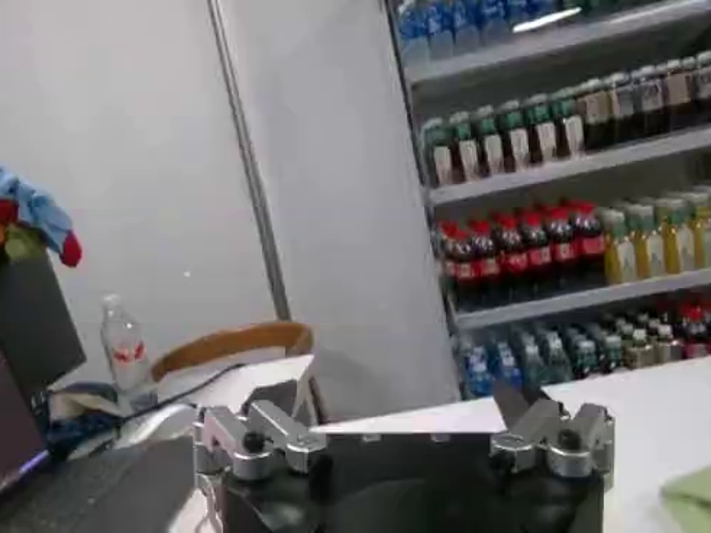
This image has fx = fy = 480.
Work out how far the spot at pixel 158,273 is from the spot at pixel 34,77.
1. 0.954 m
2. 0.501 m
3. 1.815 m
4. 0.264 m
1. 0.954 m
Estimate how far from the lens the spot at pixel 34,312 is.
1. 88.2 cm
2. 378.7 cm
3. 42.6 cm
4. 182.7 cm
1. 88.2 cm
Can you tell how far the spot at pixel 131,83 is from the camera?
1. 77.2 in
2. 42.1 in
1. 77.2 in
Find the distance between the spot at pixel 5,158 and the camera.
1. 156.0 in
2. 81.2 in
2. 81.2 in
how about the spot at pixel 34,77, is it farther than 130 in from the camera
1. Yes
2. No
2. No
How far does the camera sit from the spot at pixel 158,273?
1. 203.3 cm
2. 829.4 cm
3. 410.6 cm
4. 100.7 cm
1. 203.3 cm
